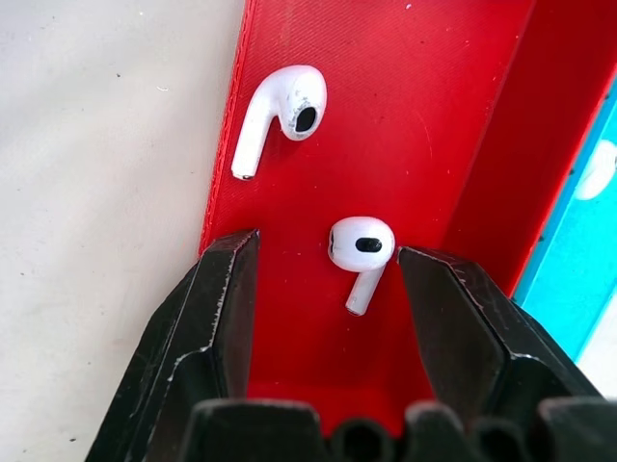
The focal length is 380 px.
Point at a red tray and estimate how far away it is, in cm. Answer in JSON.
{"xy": [416, 148], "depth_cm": 10.5}
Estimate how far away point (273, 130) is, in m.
0.096
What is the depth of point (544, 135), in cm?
9.0
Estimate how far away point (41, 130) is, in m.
0.086
